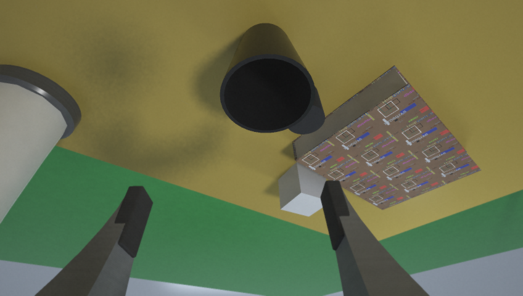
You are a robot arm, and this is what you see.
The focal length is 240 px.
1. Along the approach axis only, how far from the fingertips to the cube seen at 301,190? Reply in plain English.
Approximately 11.3 centimeters.
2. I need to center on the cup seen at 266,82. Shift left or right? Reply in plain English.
Right, that's it.
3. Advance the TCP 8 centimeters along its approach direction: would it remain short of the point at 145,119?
yes
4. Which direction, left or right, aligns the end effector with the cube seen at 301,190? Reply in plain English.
That's right.
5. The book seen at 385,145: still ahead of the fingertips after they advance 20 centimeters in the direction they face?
no
